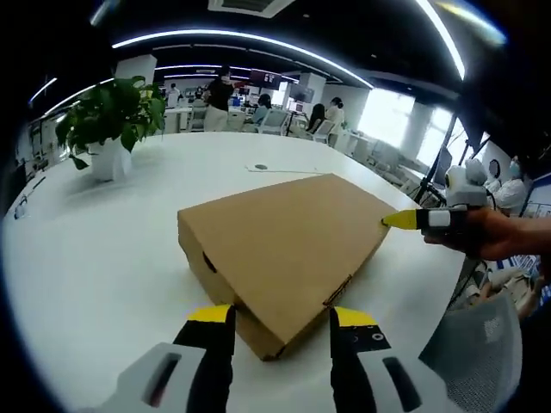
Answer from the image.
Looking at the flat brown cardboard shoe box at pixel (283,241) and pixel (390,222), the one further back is pixel (390,222).
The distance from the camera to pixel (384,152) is 3.657 m.
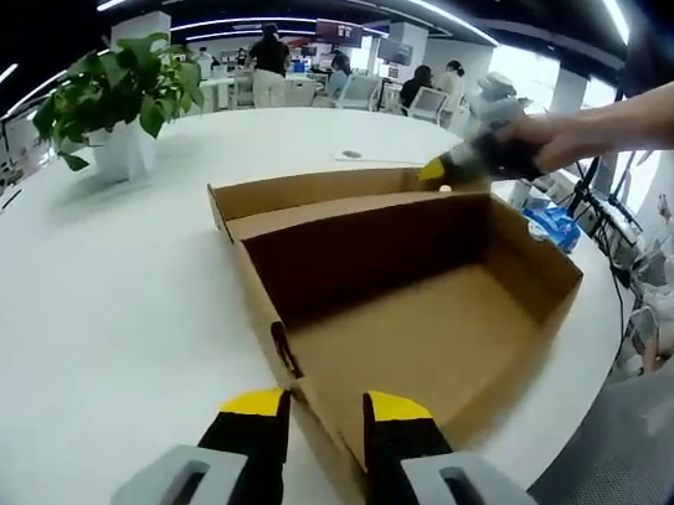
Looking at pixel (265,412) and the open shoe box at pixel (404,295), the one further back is the open shoe box at pixel (404,295).
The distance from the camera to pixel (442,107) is 2.589 m.
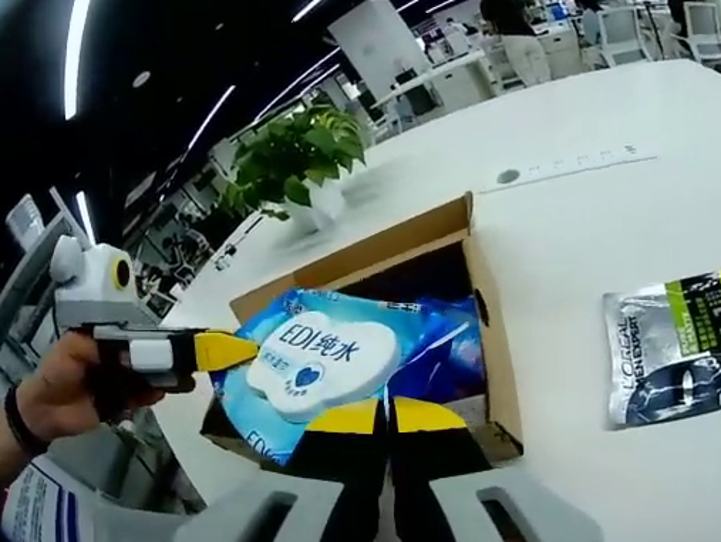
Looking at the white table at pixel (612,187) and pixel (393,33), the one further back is pixel (393,33).
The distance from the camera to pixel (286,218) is 0.824 m.
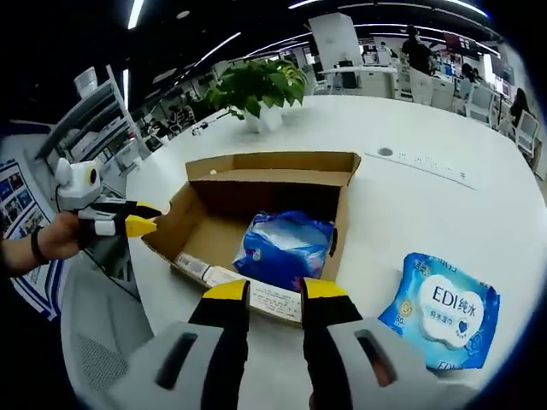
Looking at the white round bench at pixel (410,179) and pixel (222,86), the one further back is pixel (222,86).
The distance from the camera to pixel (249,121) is 0.639 m.
